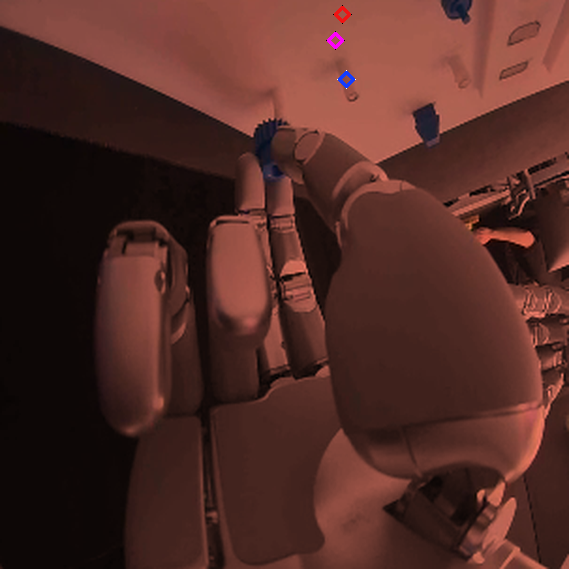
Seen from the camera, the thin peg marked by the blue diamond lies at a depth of 10.6 centimetres.
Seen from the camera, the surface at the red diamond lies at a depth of 7.9 centimetres.
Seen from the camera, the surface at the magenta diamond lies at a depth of 9.2 centimetres.
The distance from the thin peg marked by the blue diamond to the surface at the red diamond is 3.0 centimetres.
